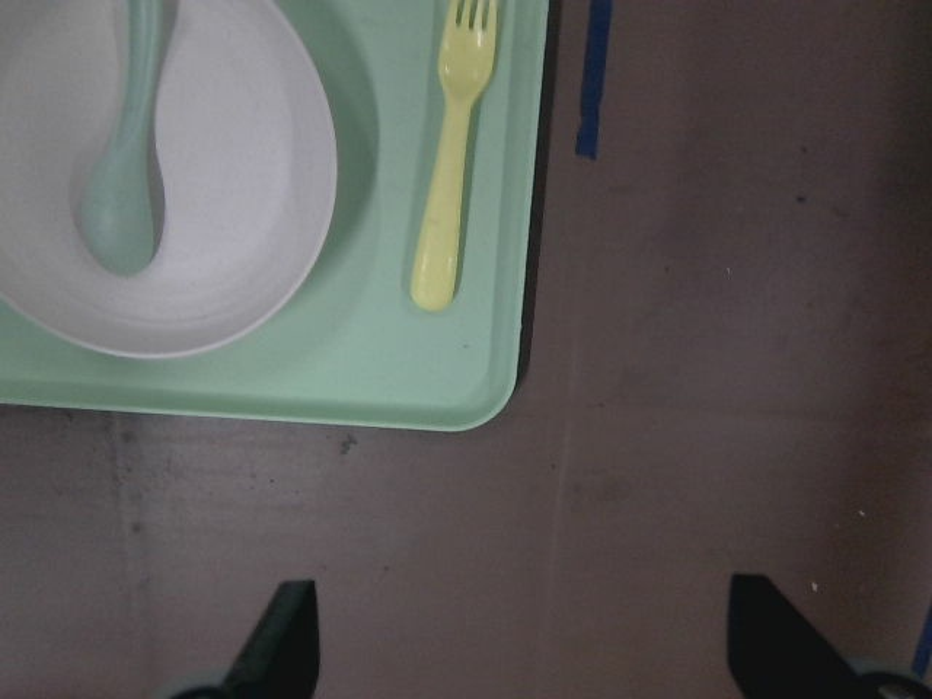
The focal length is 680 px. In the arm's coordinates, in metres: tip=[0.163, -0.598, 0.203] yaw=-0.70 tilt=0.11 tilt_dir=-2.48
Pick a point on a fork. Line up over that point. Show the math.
Fork: pixel (468, 44)
Spot straight below the gripper: (503, 378)
Offset right in the image ≈ -0.015 m
Offset up in the image ≈ 0.164 m
Image right, in the arm's axes = (cos(yaw), sin(yaw)) = (cos(-0.70), sin(-0.70)) = (0.765, -0.644)
Image up, in the arm's axes = (-sin(yaw), cos(yaw)) = (0.644, 0.765)
Move = offset right · image right + offset up · image up = -0.015 · (0.765, -0.644) + 0.164 · (0.644, 0.765) = (0.094, 0.135) m
New position = tip + move = (0.163, -0.598) + (0.094, 0.135) = (0.257, -0.463) m
Length of the move = √(0.094² + 0.135²) = 0.165 m
Lined up before the move (within 0.02 m)? 0.165 ≥ 0.02, so no
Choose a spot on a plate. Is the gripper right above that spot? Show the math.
Plate: pixel (243, 124)
Spot straight below the gripper: (503, 378)
Offset right in the image ≈ -0.124 m
Offset up in the image ≈ 0.131 m
Image right, in the arm's axes = (cos(yaw), sin(yaw)) = (cos(-0.70), sin(-0.70)) = (0.765, -0.644)
Image up, in the arm's axes = (-sin(yaw), cos(yaw)) = (0.644, 0.765)
Move = offset right · image right + offset up · image up = -0.124 · (0.765, -0.644) + 0.131 · (0.644, 0.765) = (-0.010, 0.180) m
New position = tip + move = (0.163, -0.598) + (-0.010, 0.180) = (0.153, -0.418) m
Length of the move = √((-0.010)² + 0.180²) = 0.180 m
Lined up (within 0.02 m)? 0.180 ≥ 0.02, so no
